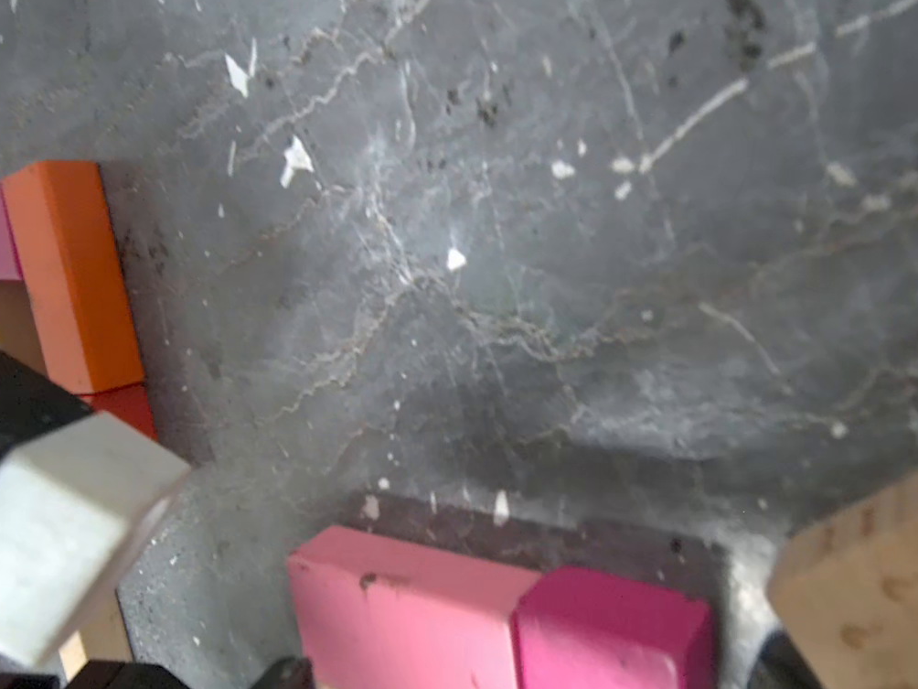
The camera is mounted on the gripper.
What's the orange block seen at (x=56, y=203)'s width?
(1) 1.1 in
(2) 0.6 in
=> (1) 1.1 in
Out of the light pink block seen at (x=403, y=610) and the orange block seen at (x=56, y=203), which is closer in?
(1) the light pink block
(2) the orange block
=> (1) the light pink block
